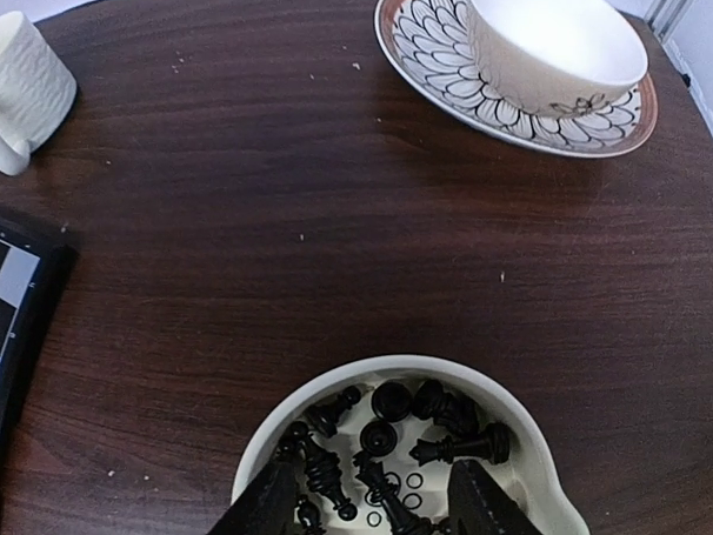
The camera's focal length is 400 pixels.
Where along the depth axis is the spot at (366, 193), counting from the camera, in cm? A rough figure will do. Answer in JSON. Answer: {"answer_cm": 22}
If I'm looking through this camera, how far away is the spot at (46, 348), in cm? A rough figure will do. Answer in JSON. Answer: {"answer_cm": 18}
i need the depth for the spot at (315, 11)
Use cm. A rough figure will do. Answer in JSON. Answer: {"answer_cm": 28}
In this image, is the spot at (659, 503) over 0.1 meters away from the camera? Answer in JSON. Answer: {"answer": true}
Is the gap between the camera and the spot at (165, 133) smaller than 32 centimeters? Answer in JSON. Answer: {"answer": true}
